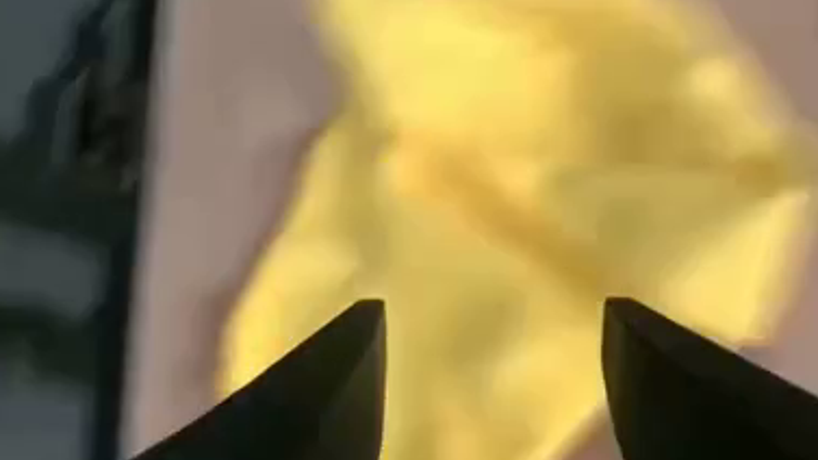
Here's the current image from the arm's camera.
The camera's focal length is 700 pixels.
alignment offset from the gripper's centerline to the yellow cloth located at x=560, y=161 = 3.9cm right / 2.6cm down.
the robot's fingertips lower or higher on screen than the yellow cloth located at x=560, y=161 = Lower.
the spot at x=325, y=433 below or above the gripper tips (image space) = Below.
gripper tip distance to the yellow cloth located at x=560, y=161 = 18.1cm.
